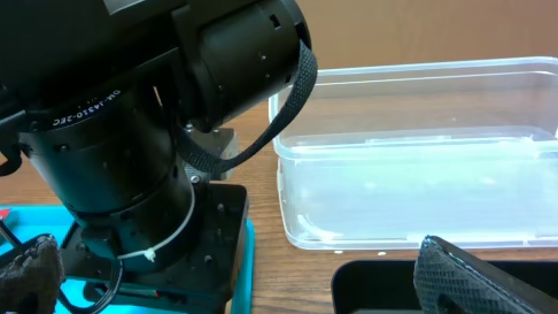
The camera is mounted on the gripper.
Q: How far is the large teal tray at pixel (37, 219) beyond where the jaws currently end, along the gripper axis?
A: 0.244 m.
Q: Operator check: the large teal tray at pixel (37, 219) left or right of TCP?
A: Left.
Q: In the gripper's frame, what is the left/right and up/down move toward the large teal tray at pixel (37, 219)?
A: Left: 0.216 m and down: 0.193 m.
